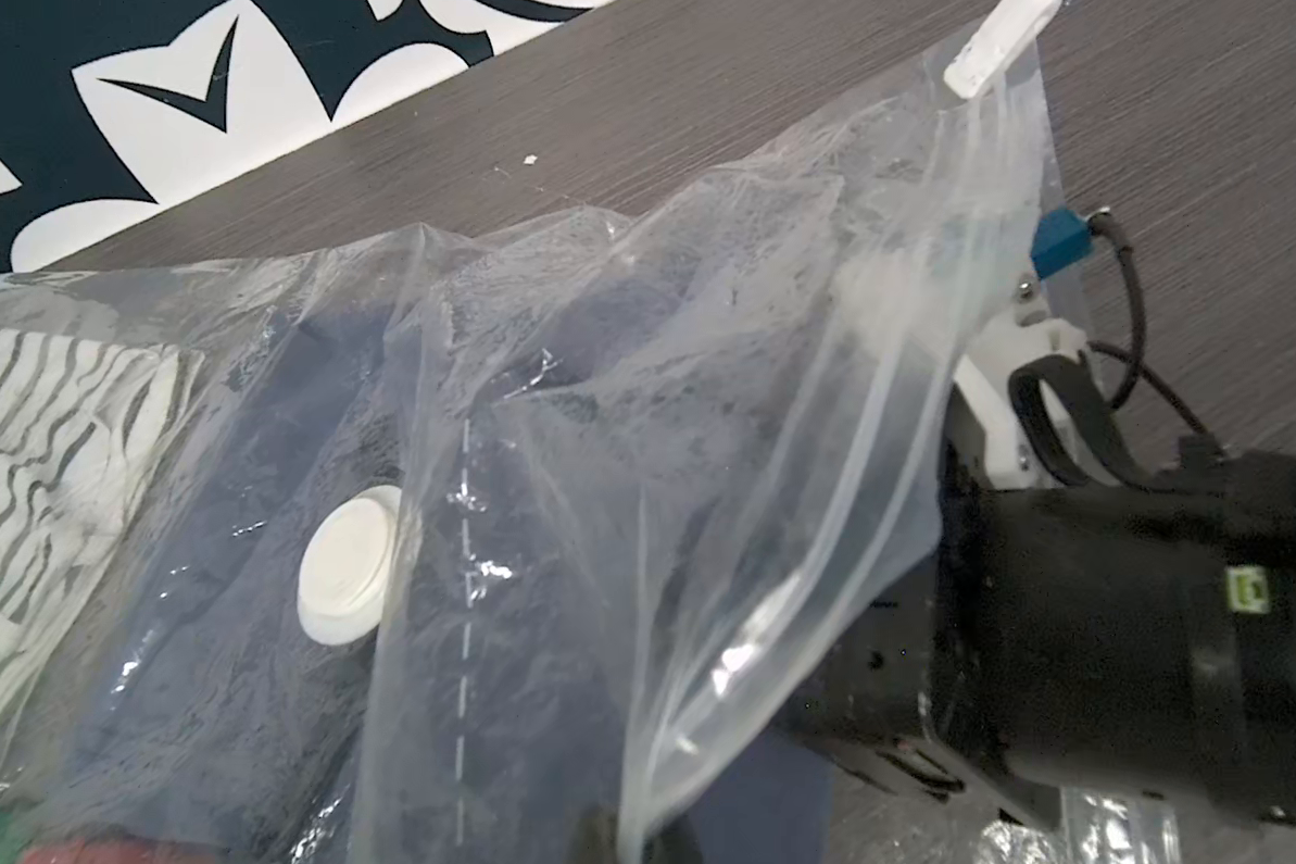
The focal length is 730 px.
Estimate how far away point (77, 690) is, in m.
0.276
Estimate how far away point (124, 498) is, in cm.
32.2
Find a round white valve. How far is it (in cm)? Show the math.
Location: (348, 563)
Edge pixels: (336, 644), (354, 497)
Apparent size = sqrt((354 - 336)^2 + (644 - 497)^2) = 148 px
True size ≈ 4.8 cm
Distance = focal length * true size / apparent size = 730 * 4.8 / 148 = 23.7 cm
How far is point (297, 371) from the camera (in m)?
0.333
